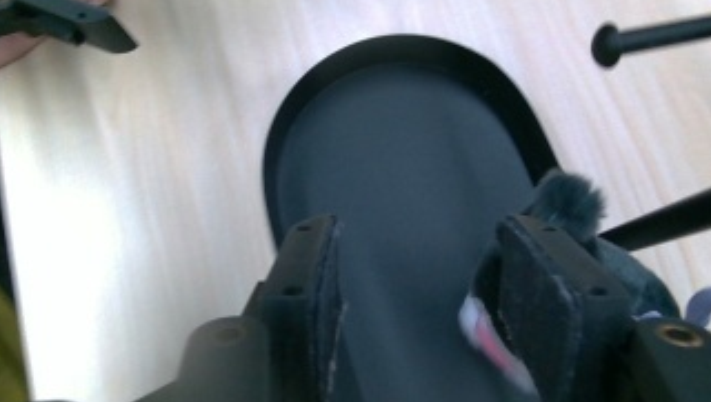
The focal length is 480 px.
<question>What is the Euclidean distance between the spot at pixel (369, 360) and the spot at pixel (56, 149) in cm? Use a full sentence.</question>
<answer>The real-world distance between the spot at pixel (369, 360) and the spot at pixel (56, 149) is approximately 22.2 cm.</answer>
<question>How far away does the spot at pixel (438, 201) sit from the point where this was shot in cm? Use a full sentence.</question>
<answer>Along the camera's viewing axis, the spot at pixel (438, 201) is 27.6 cm out.</answer>
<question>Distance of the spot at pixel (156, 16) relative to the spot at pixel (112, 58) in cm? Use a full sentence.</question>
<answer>The estimated distance from the spot at pixel (156, 16) to the spot at pixel (112, 58) is 3.8 cm.</answer>
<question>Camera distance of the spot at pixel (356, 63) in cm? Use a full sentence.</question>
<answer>From the lens, the spot at pixel (356, 63) is about 29.0 cm away.</answer>
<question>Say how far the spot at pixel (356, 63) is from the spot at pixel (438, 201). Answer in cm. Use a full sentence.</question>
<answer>The 3D distance between the spot at pixel (356, 63) and the spot at pixel (438, 201) comes to 9.5 cm.</answer>
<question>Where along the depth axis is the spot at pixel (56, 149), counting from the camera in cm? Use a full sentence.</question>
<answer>Looking through the camera, the spot at pixel (56, 149) is about 29.6 cm away.</answer>
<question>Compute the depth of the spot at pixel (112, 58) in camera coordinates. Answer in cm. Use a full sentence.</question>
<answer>In camera coordinates, the spot at pixel (112, 58) has a depth of 31.0 cm.</answer>
